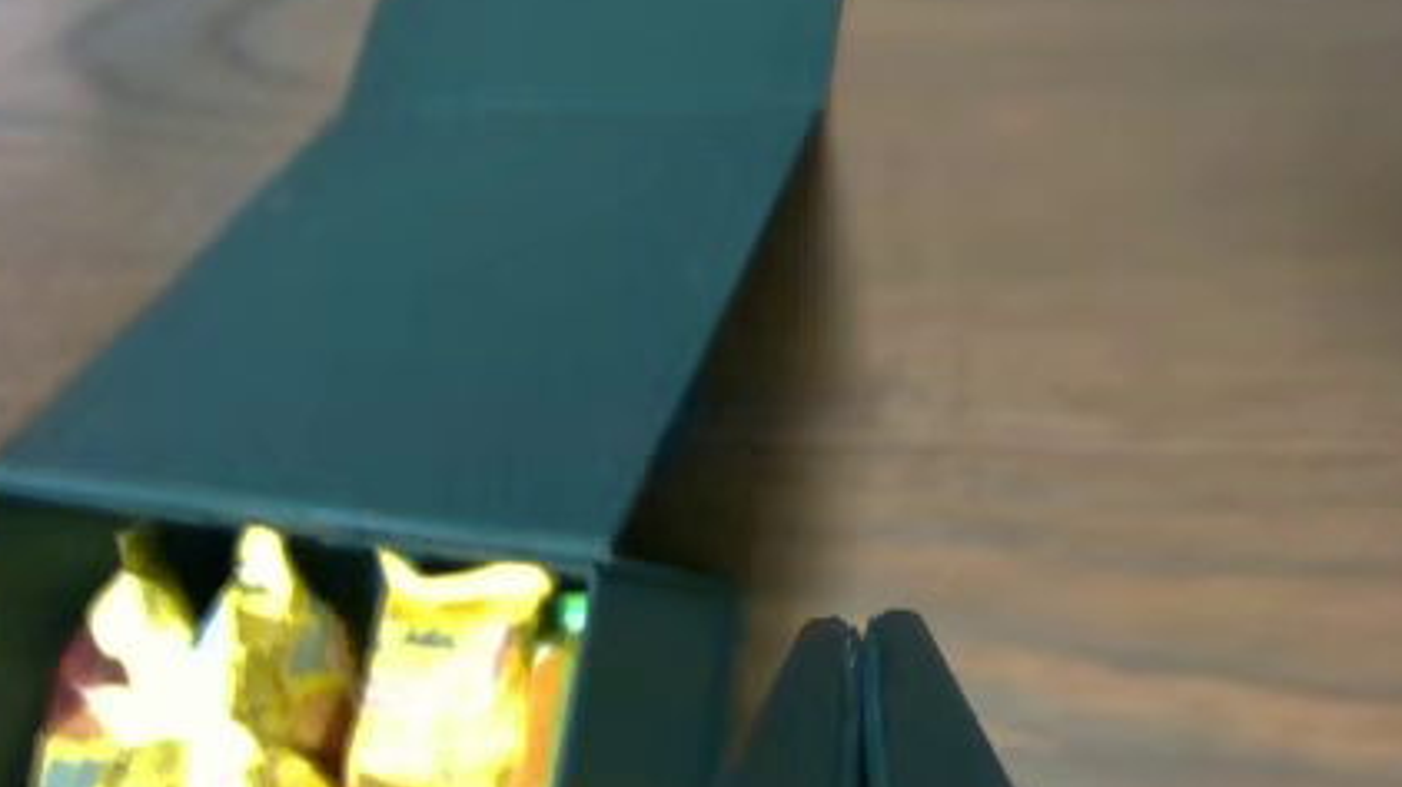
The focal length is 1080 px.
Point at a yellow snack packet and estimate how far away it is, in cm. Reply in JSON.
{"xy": [440, 722], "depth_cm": 28.5}
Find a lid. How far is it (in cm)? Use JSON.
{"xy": [403, 373], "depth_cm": 29.8}
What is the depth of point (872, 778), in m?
0.068
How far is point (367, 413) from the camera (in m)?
0.287
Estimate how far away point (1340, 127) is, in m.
0.307
